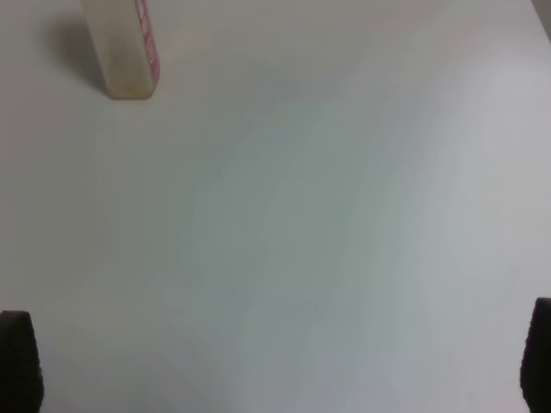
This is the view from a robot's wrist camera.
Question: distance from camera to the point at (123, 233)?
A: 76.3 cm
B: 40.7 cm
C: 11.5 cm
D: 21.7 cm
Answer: B

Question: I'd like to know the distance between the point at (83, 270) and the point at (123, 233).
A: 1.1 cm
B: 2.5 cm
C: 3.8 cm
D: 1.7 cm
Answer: C

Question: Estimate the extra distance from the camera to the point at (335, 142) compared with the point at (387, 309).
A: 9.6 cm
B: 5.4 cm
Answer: A

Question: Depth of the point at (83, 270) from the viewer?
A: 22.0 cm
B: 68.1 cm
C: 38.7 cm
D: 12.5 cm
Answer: C

